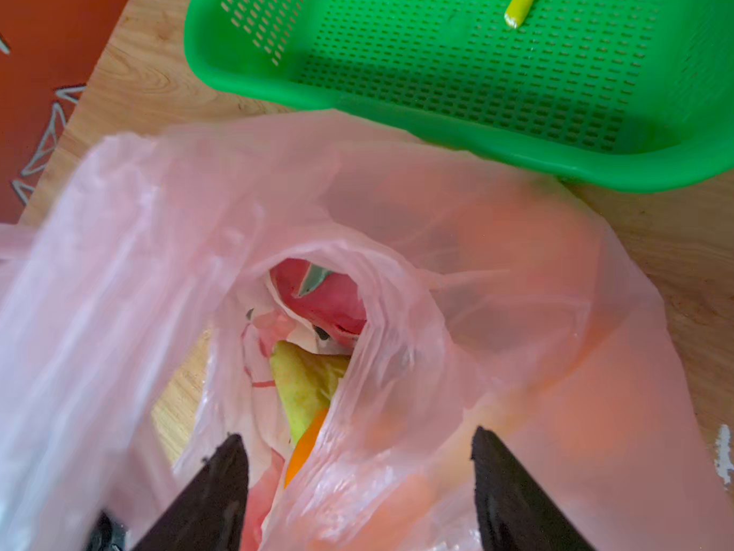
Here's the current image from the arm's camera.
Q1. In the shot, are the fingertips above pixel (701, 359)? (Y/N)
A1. N.

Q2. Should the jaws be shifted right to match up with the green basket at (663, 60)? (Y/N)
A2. Y.

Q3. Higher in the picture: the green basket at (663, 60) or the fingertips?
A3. The green basket at (663, 60).

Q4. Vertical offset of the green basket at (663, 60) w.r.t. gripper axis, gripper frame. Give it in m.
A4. up by 0.083

